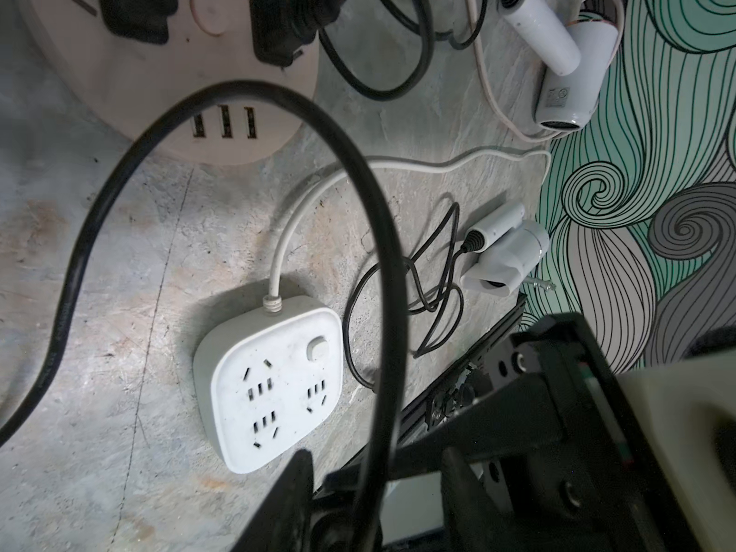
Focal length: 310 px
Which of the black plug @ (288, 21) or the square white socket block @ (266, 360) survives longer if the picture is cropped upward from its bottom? the black plug
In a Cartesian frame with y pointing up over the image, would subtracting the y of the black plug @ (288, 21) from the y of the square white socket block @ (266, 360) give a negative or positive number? negative
